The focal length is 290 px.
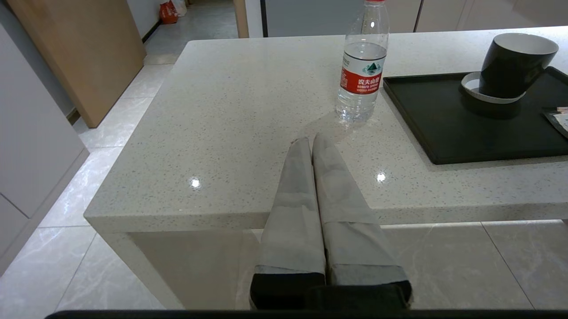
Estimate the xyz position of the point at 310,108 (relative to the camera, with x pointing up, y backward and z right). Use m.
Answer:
(0.106, -0.531, 0.055)

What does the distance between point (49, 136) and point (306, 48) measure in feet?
5.394

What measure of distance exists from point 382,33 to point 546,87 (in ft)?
1.321

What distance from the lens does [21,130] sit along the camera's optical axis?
1.439m

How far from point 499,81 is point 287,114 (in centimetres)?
36.8

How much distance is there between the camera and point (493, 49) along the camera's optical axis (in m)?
0.467

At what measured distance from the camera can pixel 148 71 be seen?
292.0 cm

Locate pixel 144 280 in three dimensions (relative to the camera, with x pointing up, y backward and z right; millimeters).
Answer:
(-204, -502, -242)

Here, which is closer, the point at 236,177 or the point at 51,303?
the point at 236,177

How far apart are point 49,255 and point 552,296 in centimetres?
218.8

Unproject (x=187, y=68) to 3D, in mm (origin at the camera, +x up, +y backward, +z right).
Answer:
(229, -672, -222)

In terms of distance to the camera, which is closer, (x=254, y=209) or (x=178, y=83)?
(x=254, y=209)

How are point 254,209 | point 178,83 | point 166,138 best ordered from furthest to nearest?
point 178,83
point 166,138
point 254,209

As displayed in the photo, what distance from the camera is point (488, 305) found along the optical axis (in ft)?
3.499

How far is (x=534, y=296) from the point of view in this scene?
1.087m

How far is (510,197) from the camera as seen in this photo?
361 mm

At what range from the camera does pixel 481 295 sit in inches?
43.22

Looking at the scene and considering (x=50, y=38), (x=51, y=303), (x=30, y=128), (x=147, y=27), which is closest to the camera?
(x=51, y=303)

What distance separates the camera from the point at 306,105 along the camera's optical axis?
21.23 inches

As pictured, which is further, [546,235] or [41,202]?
[41,202]

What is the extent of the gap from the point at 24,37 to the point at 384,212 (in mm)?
2234

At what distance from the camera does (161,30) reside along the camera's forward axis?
12.573 ft

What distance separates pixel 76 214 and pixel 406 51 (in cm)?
173.1
